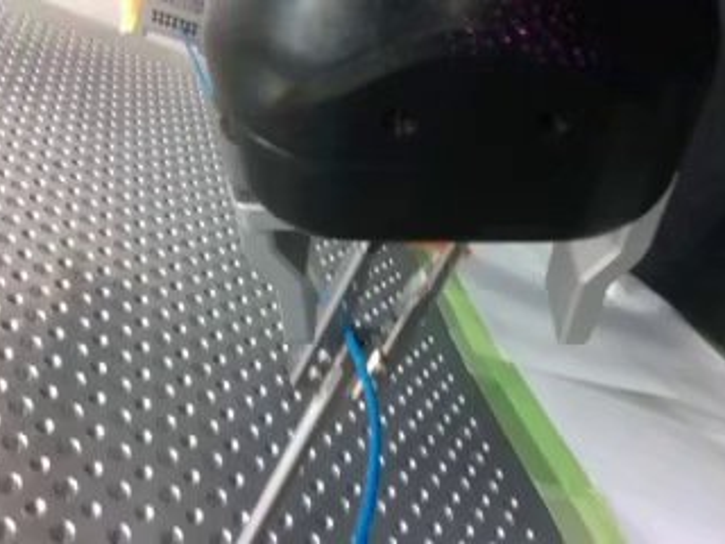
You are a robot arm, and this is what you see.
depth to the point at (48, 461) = 275mm
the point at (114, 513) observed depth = 268mm
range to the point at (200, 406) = 335mm
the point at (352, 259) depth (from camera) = 188mm
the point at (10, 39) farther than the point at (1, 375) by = 298mm
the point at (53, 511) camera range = 259mm
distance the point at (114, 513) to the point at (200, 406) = 74mm
